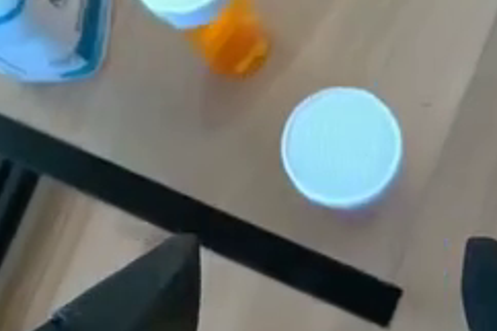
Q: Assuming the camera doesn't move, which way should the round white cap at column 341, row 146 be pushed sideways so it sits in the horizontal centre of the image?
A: Left
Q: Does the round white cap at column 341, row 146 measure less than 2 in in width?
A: Yep
